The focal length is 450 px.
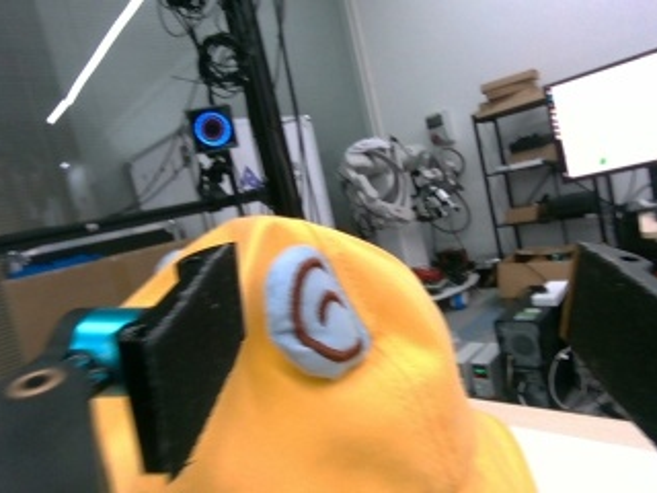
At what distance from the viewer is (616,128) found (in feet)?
4.87

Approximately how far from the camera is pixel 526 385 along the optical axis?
1577 mm

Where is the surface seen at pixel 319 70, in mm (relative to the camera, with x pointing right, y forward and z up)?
(-67, 3479, 1367)

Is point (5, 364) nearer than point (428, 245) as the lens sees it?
Yes

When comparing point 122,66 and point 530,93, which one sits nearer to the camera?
point 122,66

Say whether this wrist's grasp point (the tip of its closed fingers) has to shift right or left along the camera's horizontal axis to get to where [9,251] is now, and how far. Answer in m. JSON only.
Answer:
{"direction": "left", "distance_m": 0.737}

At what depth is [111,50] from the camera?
2.49 metres

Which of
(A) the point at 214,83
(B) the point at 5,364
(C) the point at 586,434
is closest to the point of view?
(C) the point at 586,434

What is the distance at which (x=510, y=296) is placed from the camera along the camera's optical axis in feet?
8.71

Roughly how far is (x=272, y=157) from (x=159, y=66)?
1579mm

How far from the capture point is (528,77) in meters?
2.83

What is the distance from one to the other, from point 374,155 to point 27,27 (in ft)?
6.63

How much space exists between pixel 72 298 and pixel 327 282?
170.3cm

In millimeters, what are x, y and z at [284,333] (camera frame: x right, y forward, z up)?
(-13, 137, -26)

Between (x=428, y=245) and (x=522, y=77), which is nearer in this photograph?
(x=522, y=77)

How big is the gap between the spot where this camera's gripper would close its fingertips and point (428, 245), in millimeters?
3673

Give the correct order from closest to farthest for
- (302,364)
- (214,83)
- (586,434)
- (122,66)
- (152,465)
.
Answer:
(152,465), (302,364), (586,434), (214,83), (122,66)

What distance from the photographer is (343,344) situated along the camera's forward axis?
0.15 meters

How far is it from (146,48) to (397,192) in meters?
1.77

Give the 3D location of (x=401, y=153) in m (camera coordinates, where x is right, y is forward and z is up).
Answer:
(0.533, 3.215, 0.678)

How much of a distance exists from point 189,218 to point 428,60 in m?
2.34

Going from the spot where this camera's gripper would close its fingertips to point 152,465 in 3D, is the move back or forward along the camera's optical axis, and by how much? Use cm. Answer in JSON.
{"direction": "back", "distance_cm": 4.1}

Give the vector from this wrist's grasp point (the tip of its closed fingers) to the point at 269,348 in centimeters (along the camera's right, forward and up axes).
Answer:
(-3.5, 3.3, -2.6)

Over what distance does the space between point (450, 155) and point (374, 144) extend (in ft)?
2.30

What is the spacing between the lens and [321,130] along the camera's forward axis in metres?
3.44

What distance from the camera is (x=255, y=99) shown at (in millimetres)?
1480

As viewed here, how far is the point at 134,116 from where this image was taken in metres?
2.54
